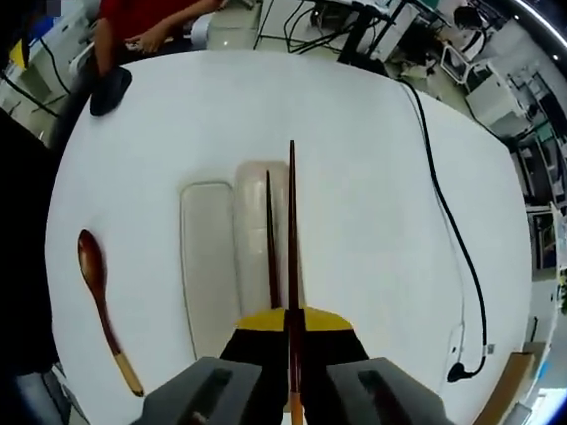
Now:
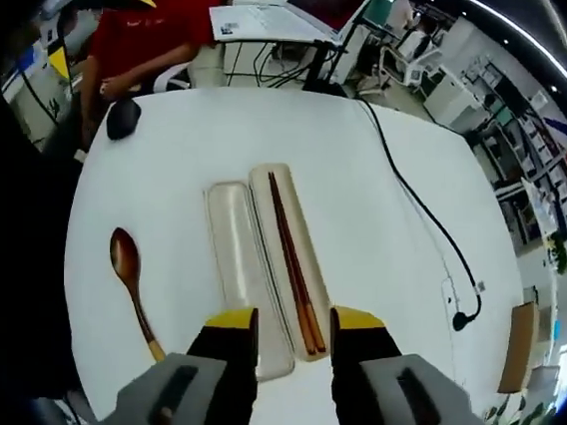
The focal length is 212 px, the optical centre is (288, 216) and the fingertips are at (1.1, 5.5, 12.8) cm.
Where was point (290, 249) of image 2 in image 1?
[272, 267]
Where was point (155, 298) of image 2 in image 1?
[120, 308]
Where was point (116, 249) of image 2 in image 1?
[82, 252]
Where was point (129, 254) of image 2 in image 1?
[93, 261]
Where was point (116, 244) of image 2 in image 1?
[81, 247]
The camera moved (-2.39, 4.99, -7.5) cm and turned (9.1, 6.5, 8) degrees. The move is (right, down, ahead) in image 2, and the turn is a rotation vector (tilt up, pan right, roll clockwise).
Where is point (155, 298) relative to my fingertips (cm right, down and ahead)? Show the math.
Same point in image 1: (120, 308)
Lens distortion: too large to triangulate
Estimated depth ≈ 18.5 cm
Right of the camera ≈ -14.6 cm
Down from the camera ≈ 9.0 cm
From the fingertips = (right, down, depth) - fingertips = (-14.6, 9.0, 18.5) - (1.1, 5.5, 12.8) = (-15.7, 3.5, 5.7) cm
Would the fingertips close on that exact spot? no
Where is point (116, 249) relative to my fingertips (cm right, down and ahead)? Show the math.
Same point in image 1: (82, 252)
Lens distortion: too large to triangulate
Estimated depth ≈ 17.6 cm
Right of the camera ≈ -19.2 cm
Down from the camera ≈ 3.8 cm
From the fingertips = (right, down, depth) - fingertips = (-19.2, 3.8, 17.6) - (1.1, 5.5, 12.8) = (-20.3, -1.7, 4.8) cm
Would the fingertips close on that exact spot? no
